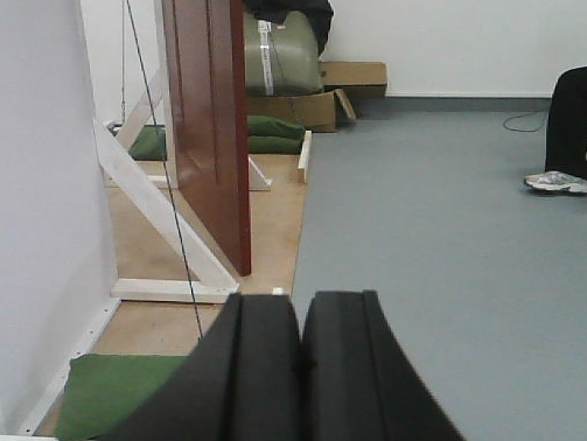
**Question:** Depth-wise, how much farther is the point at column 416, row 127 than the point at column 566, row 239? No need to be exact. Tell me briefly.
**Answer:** That's about 1.4 m.

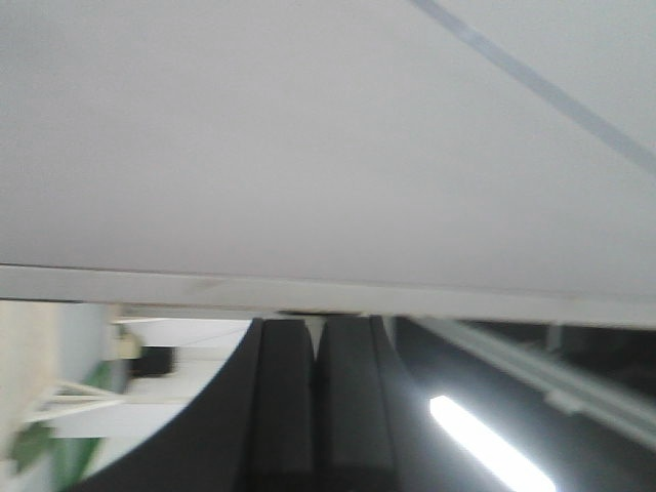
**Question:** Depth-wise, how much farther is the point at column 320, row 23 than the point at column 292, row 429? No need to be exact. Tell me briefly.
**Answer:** That's about 0.5 m.

